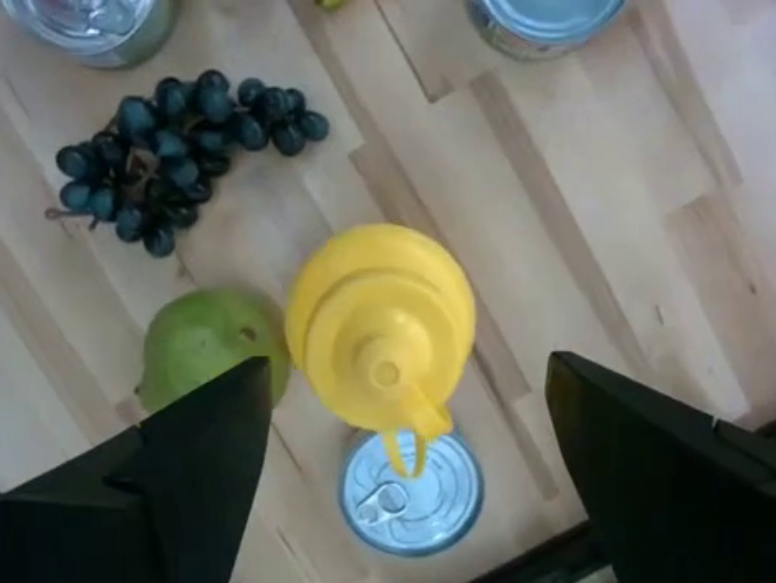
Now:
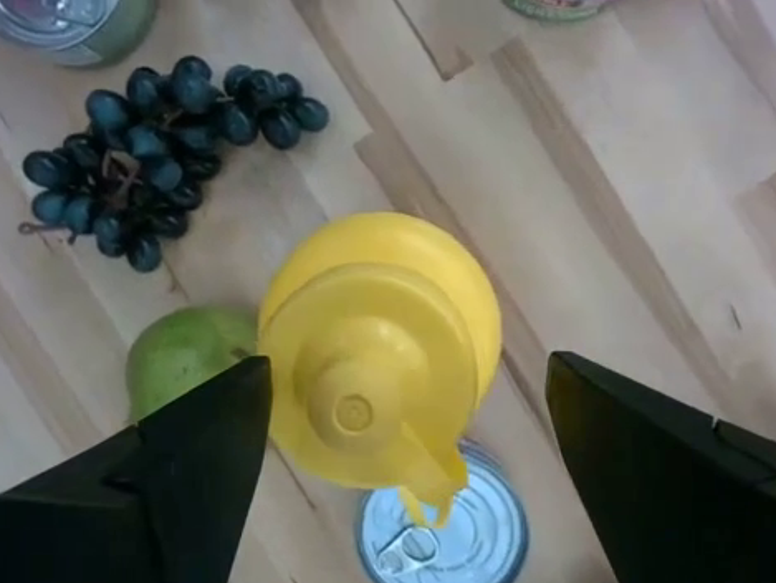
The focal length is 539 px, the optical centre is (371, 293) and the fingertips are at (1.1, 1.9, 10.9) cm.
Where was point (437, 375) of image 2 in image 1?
[436, 353]
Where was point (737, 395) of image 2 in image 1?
[657, 380]
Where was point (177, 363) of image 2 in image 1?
[195, 337]
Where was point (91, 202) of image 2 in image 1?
[114, 194]
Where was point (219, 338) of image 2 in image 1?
[229, 318]
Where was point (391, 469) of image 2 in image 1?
[403, 414]
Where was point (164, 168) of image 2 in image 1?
[184, 167]
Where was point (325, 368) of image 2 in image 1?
[365, 342]
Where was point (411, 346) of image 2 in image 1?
[420, 331]
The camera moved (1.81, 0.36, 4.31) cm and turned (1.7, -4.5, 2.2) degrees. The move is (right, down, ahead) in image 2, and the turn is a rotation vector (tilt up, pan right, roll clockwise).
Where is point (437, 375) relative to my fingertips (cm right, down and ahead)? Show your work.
Same point in image 1: (436, 353)
Lens distortion: small
With the camera's turn undone = (436, 353) rotated by (-1.7, 4.5, -2.2) degrees = (482, 367)
Parallax in x = 482 − 437 = 45 px
Pixels from centre = 482 − 371 = 111 px
Depth = (focal length × move right − pixels from centre × move ahead) / parallax = (539 × 1.81 − 111 × 4.31) / 45 = (975.59 − 478.41) / 45 = 497.18 / 45 = 11.0 cm
Right of the camera = (x − centre x) × depth / focal length = (437 − 371) × 11.0 / 539 = 1.3 cm
Down from the camera = (y − centre y) × depth / focal length = (375 − 293) × 11.0 / 539 = 1.7 cm
From the fingertips = (right, down, depth) − fingertips = (1.3, 1.7, 11.0) − (1.1, 1.9, 10.9) = (0.2, -0.2, 0.1) cm
Is that point where the fingertips would close? yes
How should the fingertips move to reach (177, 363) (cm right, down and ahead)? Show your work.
Same point in image 1: (195, 337)
Lens distortion: small
With the camera's turn undone = (195, 337) rotated by (-1.7, 4.5, -2.2) degrees = (242, 358)
Parallax in x = 242 − 177 = 65 px
Pixels from centre = 242 − 371 = -129 px
Depth = (focal length × move right − pixels from centre × move ahead) / parallax = (539 × 1.81 − (-129) × 4.31) / 65 = (975.59 − (-555.99)) / 65 = 1531.58 / 65 = 23.6 cm
Right of the camera = (x − centre x) × depth / focal length = (177 − 371) × 23.6 / 539 = -8.5 cm
Down from the camera = (y − centre y) × depth / focal length = (363 − 293) × 23.6 / 539 = 3.1 cm
From the fingertips = (right, down, depth) − fingertips = (-8.5, 3.1, 23.6) − (1.1, 1.9, 10.9) = (-9.6, 1.2, 12.7) cm
Is that point where the fingertips would close? no
